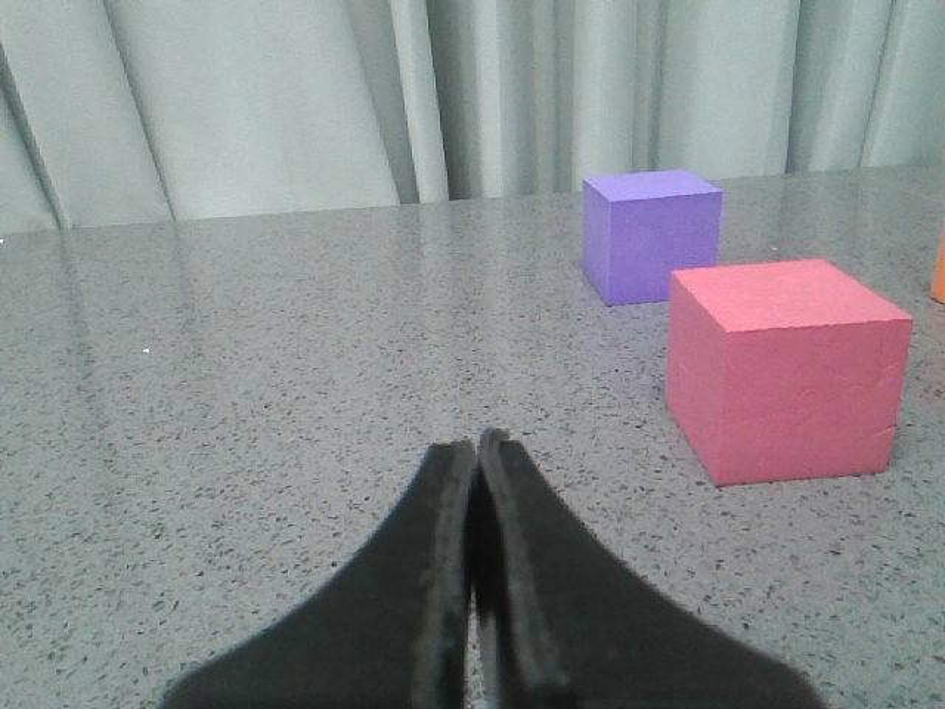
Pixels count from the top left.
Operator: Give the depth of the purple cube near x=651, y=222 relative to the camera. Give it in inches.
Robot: roughly 15.1 inches
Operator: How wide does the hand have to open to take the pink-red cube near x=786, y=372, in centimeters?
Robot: roughly 8.2 centimeters
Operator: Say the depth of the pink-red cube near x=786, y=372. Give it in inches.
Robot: roughly 9.2 inches
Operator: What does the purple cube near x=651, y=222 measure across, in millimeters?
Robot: roughly 75 millimeters
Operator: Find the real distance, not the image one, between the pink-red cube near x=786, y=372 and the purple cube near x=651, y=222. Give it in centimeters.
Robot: roughly 16.5 centimeters
